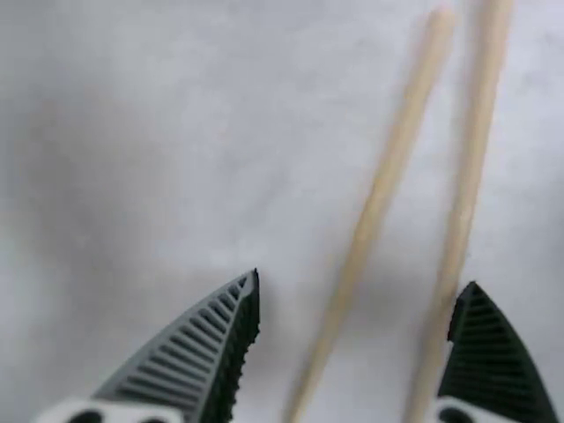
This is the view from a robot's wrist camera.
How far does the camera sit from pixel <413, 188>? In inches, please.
Around 4.6 inches.
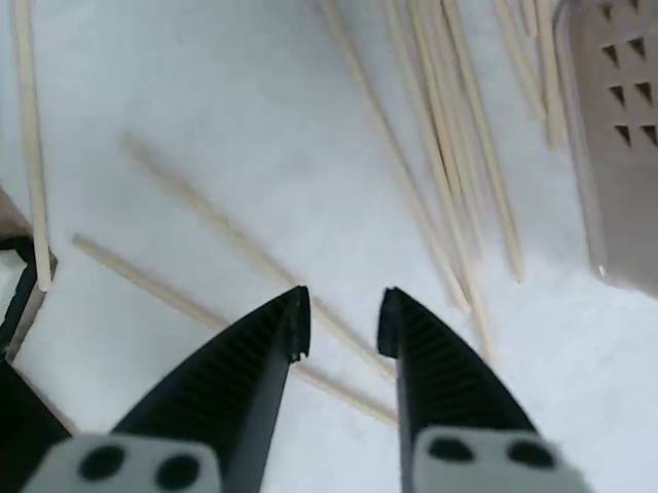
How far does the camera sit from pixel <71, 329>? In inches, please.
Around 9.1 inches.
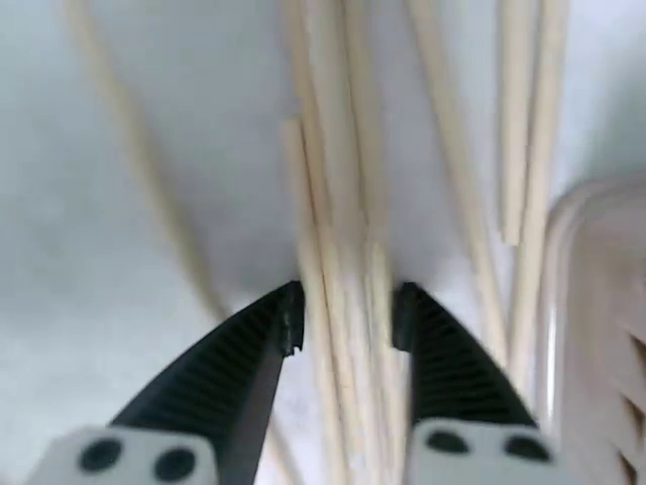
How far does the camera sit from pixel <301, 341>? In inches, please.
Around 4.9 inches.
